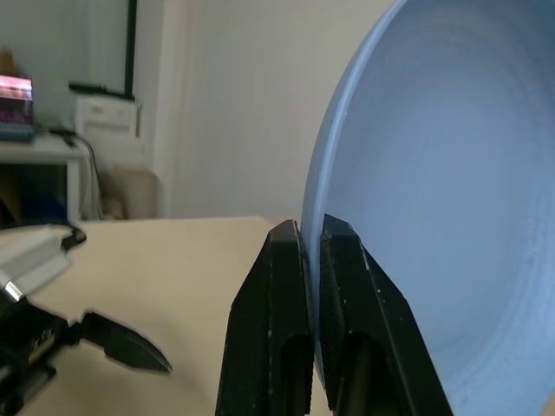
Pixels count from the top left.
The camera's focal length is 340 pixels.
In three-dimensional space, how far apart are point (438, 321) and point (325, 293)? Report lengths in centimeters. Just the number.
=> 10.0
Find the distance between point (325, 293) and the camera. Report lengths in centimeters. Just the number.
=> 7.0
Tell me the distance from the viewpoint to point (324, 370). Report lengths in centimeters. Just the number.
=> 6.8
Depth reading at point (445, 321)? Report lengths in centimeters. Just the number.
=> 14.7
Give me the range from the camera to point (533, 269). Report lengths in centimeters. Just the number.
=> 16.9
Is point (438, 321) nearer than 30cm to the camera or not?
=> Yes.
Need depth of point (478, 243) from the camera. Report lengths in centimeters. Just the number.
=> 15.3
